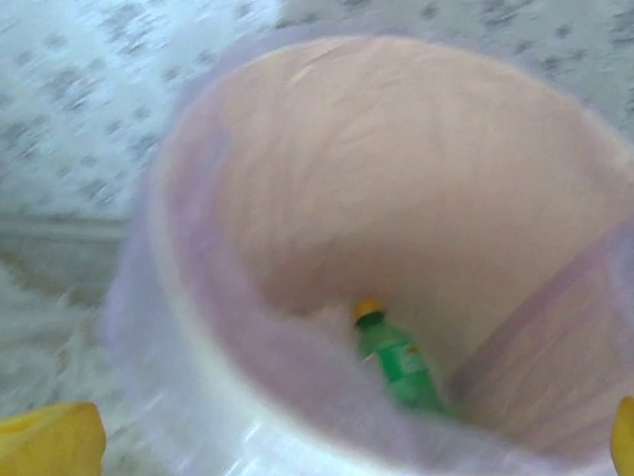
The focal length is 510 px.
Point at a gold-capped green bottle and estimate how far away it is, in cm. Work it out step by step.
Position in the image: (383, 343)
Opposite edges: (354, 307), (439, 413)
Apparent span = sqrt((439 - 354)**2 + (413 - 307)**2) = 136 px
Real span ~ 12.7 cm
Depth = focal length * real span / apparent span = 510 * 12.7 / 136 = 47.6 cm
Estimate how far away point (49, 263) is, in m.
0.511
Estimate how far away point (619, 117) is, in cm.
49.2
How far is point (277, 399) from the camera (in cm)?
16.5
